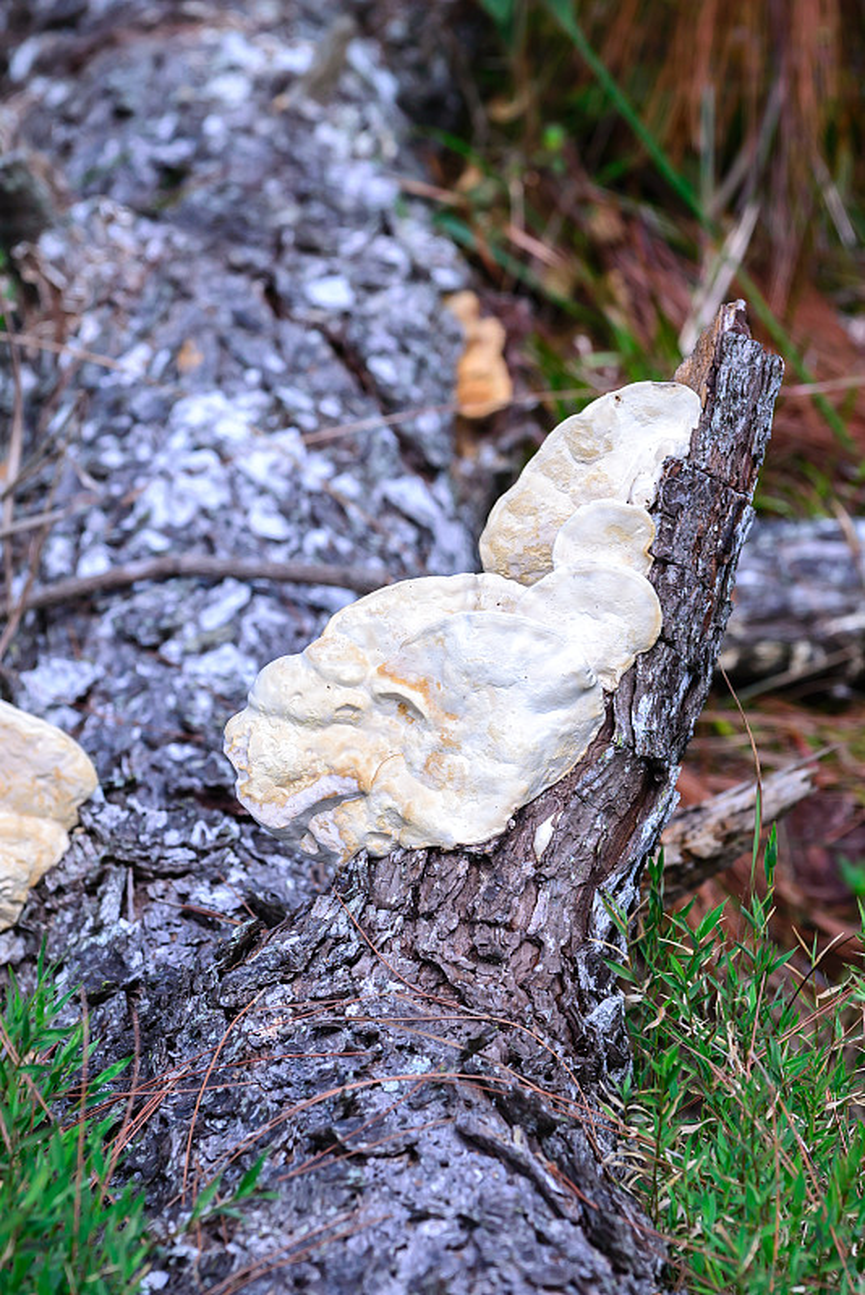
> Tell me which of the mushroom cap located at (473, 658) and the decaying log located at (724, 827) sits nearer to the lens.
The mushroom cap.
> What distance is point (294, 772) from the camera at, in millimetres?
539mm.
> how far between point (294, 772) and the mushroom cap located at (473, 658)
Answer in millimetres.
79mm.
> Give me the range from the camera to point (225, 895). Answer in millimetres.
609mm.
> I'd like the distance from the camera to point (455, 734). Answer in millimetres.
529mm.
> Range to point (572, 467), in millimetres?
572mm.
